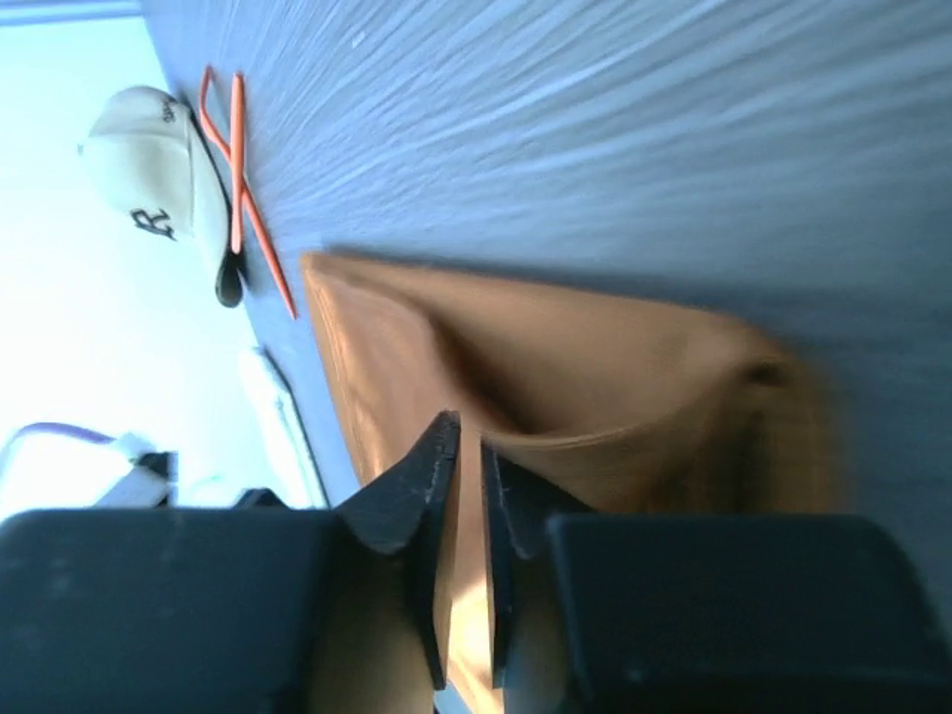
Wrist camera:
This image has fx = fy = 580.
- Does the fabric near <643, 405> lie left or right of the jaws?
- right
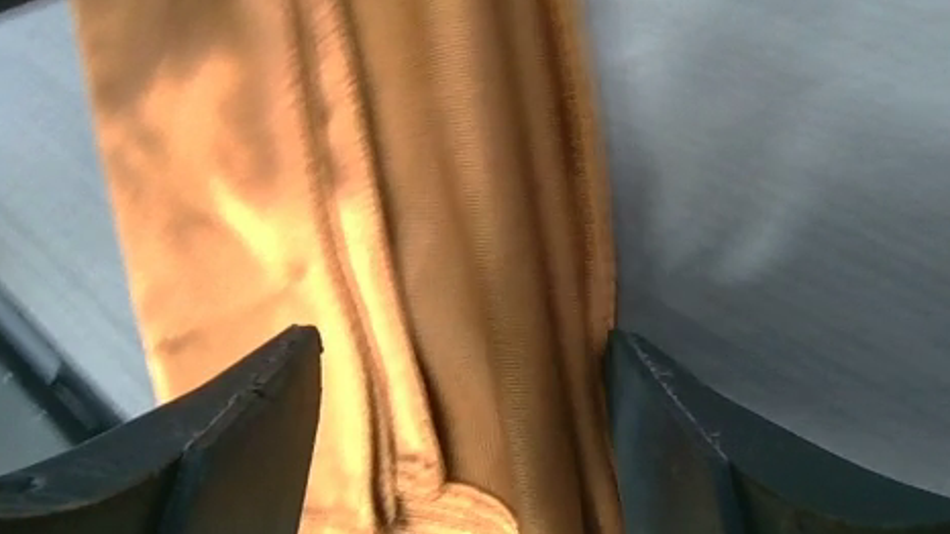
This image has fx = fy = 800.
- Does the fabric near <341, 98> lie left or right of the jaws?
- left
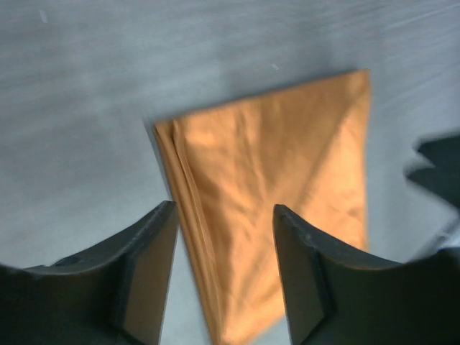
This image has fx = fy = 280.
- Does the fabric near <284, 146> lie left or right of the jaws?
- right
